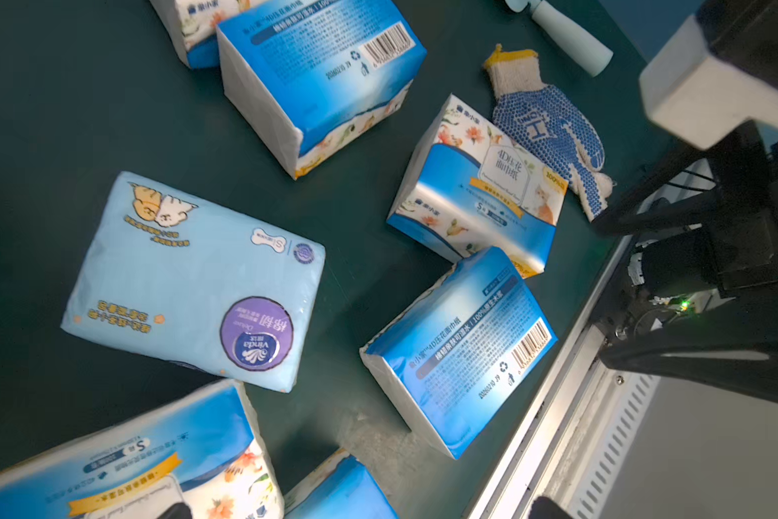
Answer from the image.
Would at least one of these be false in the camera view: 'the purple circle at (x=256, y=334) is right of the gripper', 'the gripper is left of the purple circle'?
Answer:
Yes
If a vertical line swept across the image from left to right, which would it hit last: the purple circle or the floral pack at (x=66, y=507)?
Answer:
The purple circle
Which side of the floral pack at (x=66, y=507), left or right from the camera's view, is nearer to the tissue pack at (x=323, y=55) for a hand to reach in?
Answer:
Right
